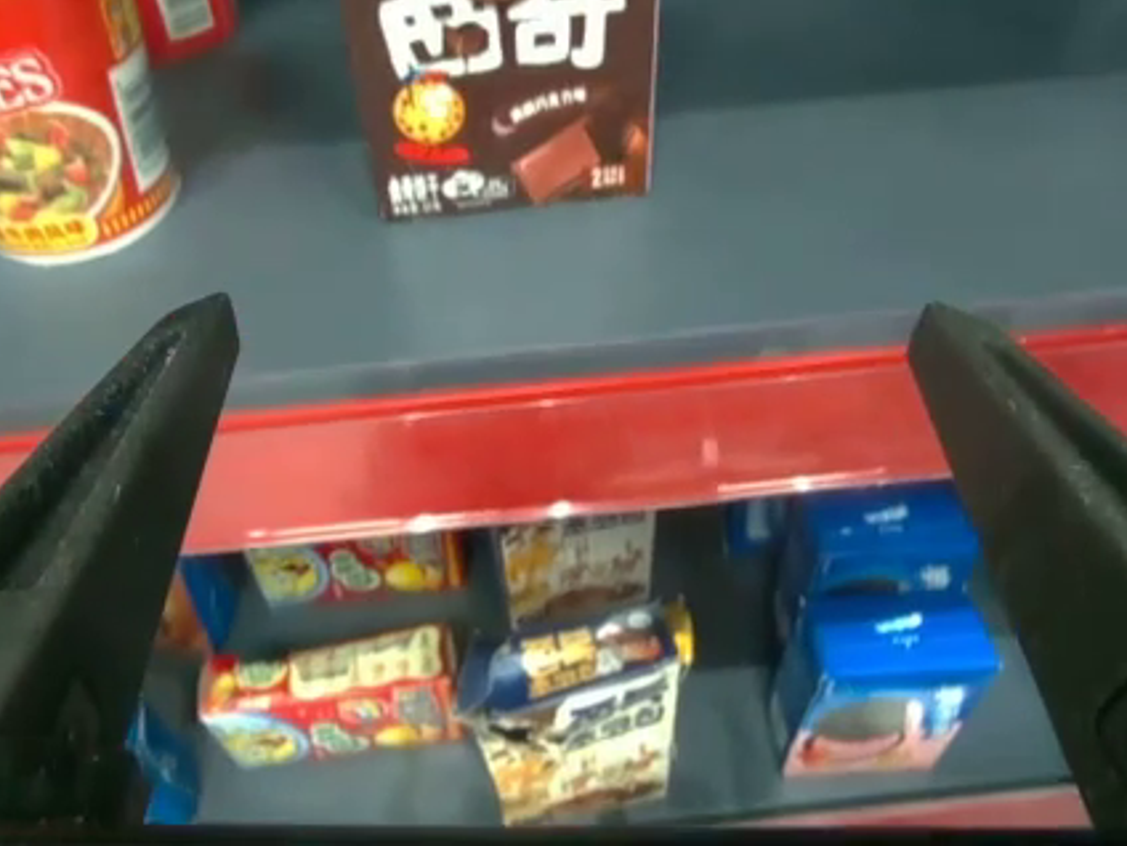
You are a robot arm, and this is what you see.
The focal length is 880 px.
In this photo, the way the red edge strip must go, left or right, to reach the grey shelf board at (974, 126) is right.
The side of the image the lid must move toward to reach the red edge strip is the left.
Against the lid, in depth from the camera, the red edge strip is closer.
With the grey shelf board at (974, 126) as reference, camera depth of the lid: farther.
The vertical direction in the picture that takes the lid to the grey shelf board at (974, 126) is up.
